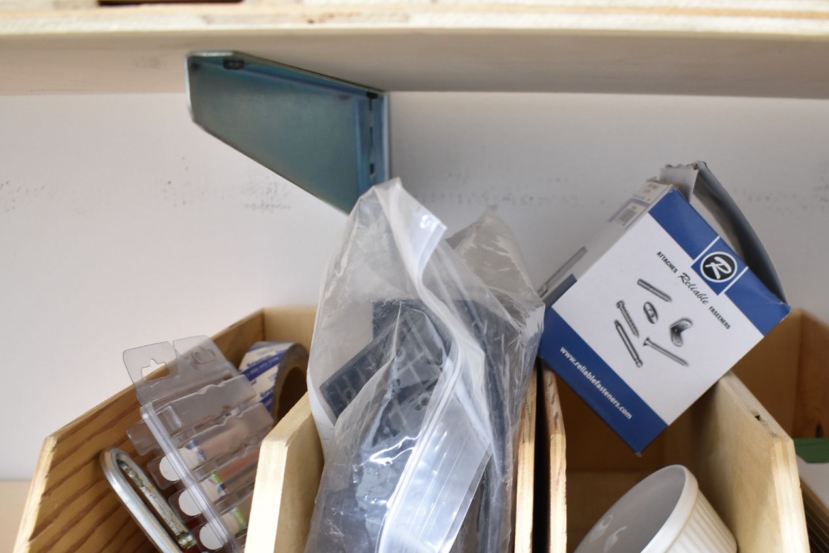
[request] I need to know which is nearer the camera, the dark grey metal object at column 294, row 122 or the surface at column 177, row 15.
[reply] It's the surface at column 177, row 15.
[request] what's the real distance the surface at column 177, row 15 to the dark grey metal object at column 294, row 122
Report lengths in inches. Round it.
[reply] Estimated: 9 inches.
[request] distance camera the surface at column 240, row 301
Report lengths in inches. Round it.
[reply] 37 inches or so.
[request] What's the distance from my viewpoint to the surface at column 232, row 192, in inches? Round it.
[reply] Close to 35 inches.
